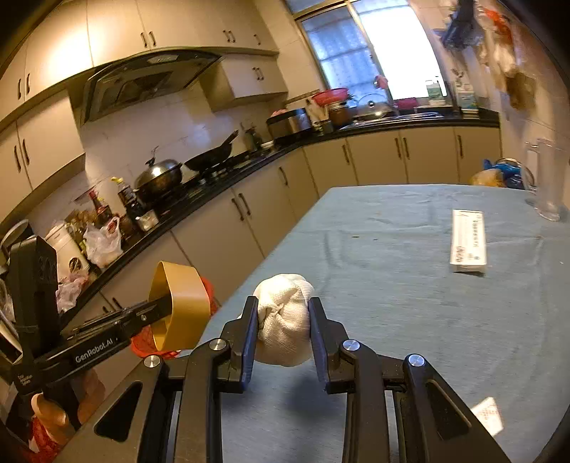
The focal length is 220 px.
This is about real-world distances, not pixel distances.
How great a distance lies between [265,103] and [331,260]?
223.3 centimetres

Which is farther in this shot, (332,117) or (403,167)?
(332,117)

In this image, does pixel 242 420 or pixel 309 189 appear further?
pixel 309 189

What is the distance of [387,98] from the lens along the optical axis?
4.618ft

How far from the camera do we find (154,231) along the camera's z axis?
76.3 centimetres

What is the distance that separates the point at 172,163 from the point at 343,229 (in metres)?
1.017

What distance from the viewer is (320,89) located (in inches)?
64.32

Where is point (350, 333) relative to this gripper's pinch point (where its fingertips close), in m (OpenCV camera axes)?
(0.076, 0.061, 0.092)

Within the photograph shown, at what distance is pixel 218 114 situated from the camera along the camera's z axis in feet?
5.046

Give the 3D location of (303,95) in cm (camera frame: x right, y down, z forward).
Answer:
(21.7, -144.9, 174.0)

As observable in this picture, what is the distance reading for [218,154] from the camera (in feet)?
3.823

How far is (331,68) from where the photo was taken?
1533 mm

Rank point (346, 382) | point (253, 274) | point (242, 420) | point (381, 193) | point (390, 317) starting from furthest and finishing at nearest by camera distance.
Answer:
point (381, 193) → point (253, 274) → point (390, 317) → point (242, 420) → point (346, 382)

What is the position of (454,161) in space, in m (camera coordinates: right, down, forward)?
(1.069, -0.522, 0.955)

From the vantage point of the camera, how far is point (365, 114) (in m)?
1.564

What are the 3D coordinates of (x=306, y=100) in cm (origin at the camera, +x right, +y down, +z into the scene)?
(25.1, -139.1, 175.6)

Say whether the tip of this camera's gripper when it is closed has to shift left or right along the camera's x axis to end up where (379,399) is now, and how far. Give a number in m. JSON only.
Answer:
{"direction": "right", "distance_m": 0.027}

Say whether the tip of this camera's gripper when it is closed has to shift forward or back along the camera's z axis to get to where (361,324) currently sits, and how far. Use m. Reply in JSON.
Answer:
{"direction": "forward", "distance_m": 0.095}

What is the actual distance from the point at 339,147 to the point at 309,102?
31.43 inches

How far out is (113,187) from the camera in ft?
3.256

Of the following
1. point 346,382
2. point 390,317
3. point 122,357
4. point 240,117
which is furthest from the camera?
point 240,117

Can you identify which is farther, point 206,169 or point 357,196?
point 206,169

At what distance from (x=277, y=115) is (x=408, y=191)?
4.440ft

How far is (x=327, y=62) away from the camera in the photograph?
4.931 ft

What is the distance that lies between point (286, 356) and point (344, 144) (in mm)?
1510

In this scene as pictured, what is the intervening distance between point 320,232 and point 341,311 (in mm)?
203

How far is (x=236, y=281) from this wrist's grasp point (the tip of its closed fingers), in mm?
1032
